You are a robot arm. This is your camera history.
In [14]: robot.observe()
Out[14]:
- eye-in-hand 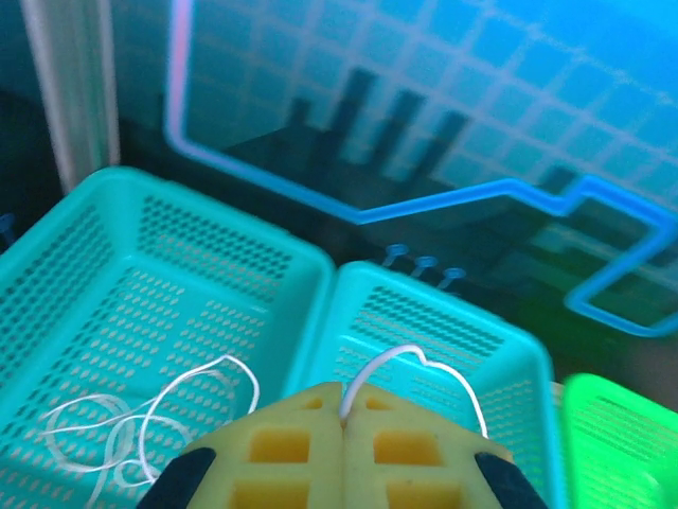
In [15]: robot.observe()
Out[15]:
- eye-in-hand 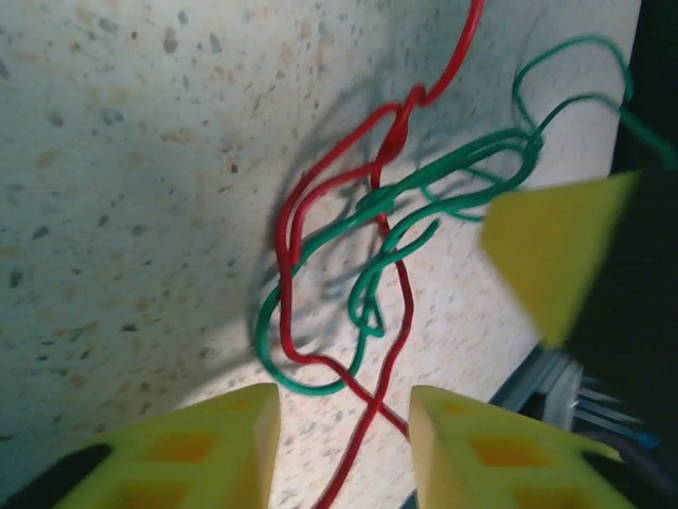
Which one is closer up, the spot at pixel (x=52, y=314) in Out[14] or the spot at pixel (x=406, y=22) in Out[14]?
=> the spot at pixel (x=406, y=22) in Out[14]
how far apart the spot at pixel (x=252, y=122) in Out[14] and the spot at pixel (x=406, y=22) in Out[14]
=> Best guess: 16.1cm.
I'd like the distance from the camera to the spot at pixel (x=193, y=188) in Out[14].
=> Close to 45.4cm.
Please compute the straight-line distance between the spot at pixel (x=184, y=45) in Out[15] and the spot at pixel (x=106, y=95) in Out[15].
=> ~1.9cm
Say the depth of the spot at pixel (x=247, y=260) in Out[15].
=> About 10.2cm.
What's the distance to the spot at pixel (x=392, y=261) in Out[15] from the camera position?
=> It's roughly 13.9cm from the lens.
